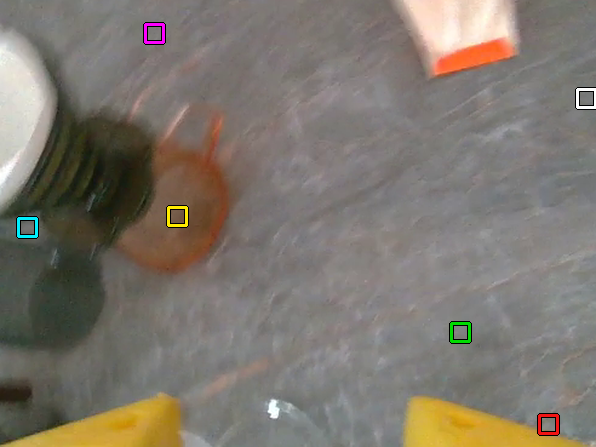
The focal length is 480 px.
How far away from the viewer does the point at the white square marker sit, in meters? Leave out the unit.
0.298
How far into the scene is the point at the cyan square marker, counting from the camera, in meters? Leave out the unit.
0.441
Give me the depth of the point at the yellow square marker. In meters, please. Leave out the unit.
0.380
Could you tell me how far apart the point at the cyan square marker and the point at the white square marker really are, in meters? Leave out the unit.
0.465
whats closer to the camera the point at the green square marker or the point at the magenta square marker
point at the green square marker
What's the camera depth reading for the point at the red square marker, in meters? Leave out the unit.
0.261
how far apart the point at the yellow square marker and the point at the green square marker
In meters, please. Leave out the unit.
0.229
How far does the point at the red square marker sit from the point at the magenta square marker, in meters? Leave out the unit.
0.442
